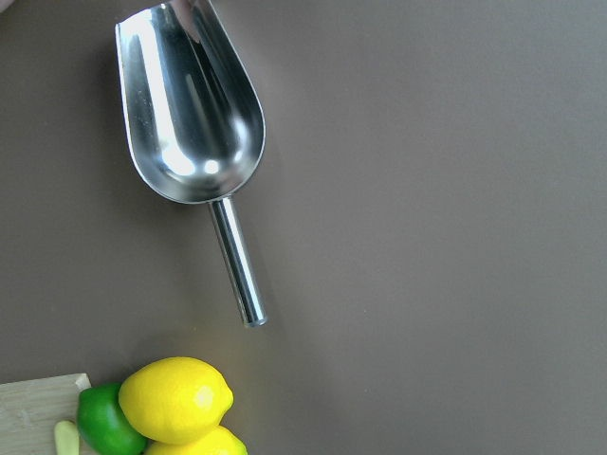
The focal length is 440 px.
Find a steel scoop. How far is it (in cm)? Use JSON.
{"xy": [193, 108], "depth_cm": 31.9}
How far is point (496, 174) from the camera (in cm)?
33.7
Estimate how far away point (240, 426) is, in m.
0.41
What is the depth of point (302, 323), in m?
0.38
